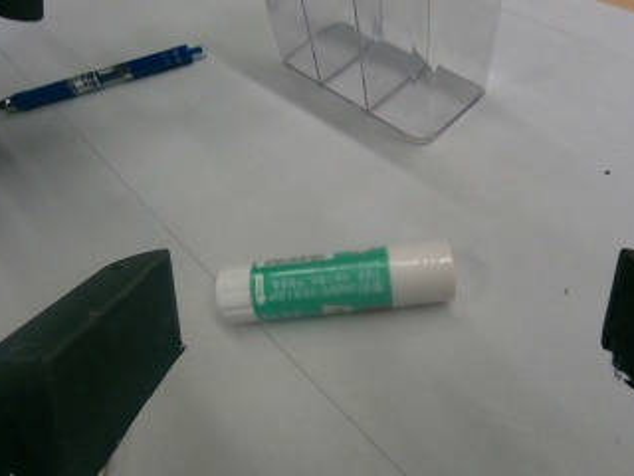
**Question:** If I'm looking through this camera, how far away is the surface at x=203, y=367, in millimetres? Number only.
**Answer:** 187

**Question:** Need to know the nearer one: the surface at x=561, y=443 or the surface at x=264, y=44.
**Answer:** surface at x=561, y=443

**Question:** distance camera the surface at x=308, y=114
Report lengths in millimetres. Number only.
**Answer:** 261

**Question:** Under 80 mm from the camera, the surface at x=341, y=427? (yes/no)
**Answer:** no

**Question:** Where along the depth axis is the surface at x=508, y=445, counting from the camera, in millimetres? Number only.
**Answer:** 148

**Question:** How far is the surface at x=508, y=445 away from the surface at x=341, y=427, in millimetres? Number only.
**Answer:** 61

